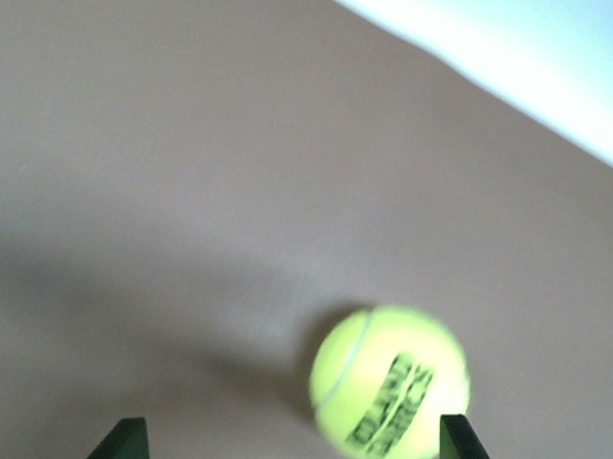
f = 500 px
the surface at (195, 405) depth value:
8.9 in
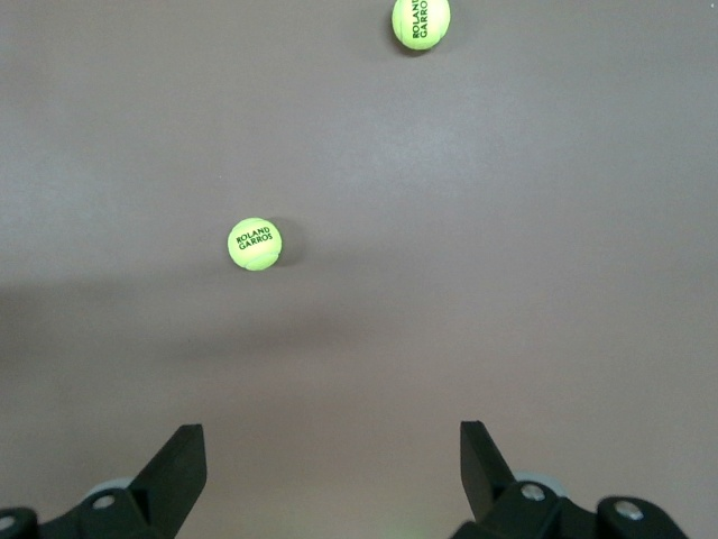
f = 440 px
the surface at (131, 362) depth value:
24.5 in
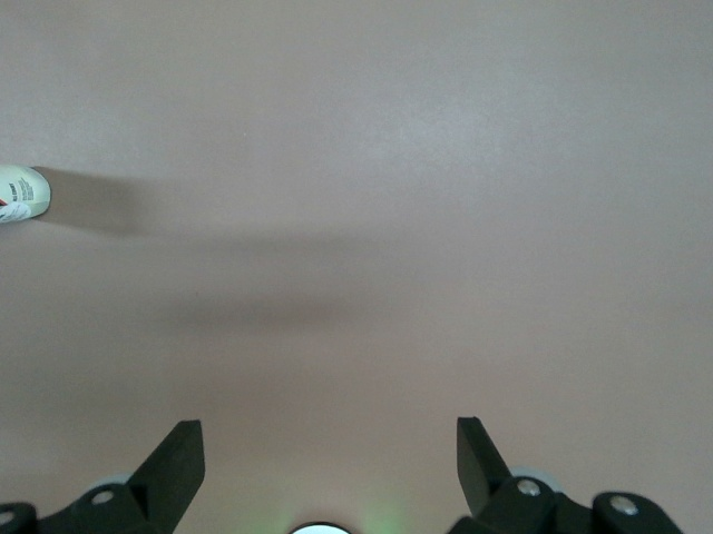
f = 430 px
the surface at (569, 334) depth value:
24.5 in
